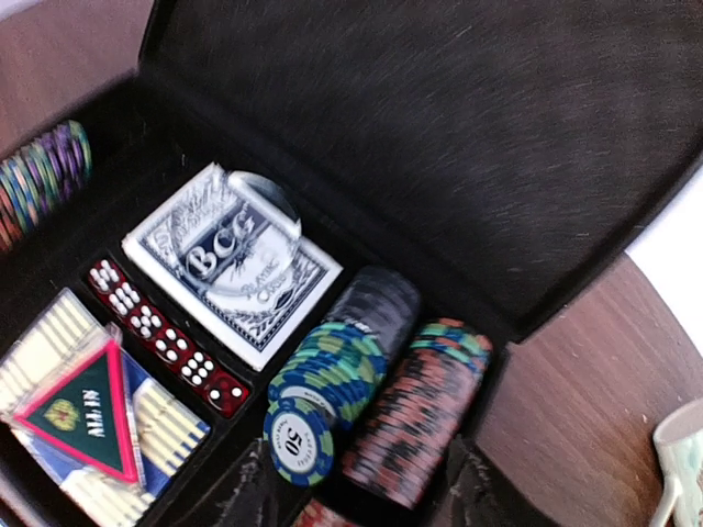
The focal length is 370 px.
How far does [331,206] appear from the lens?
0.189 metres

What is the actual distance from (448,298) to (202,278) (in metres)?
0.120

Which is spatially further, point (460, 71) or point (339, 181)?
point (339, 181)

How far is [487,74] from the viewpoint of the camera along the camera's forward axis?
5.66 inches

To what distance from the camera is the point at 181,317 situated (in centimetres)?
15.7

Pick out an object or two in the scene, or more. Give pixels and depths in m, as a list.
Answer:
- blue-backed boxed card deck [236, 265]: 0.163 m
- green triangular all-in button [82, 407]: 0.113 m

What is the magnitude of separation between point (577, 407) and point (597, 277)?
0.126 metres

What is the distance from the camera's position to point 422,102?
16.1 centimetres

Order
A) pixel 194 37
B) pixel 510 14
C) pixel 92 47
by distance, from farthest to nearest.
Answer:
pixel 92 47 → pixel 194 37 → pixel 510 14

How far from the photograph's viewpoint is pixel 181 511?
0.384 ft

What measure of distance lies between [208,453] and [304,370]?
55 mm

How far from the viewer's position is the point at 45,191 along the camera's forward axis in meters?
0.143

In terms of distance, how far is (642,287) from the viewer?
320mm

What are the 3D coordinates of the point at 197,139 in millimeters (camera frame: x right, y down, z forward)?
(-91, -69, 193)

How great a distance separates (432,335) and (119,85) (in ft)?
0.794

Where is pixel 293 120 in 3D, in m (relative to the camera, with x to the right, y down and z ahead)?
(-0.034, -0.076, 0.189)

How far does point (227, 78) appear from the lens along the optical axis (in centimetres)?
19.0

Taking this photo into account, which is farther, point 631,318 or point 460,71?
point 631,318
